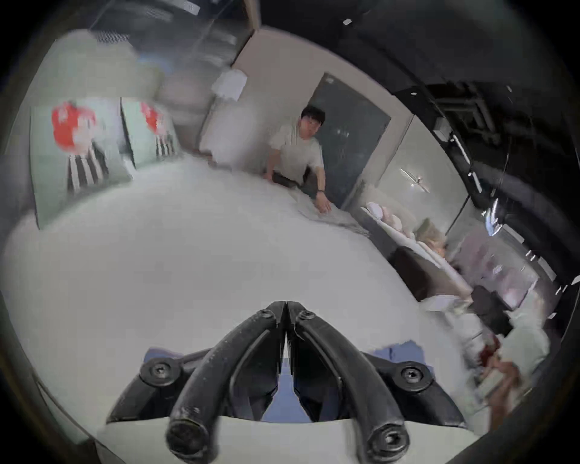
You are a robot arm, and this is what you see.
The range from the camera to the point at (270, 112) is 2.17 m.
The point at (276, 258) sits 0.49 m from the camera.
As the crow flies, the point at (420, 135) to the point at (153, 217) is 4.21 m.
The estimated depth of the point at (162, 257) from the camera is 0.29 m.
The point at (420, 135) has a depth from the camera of 2.50 m.
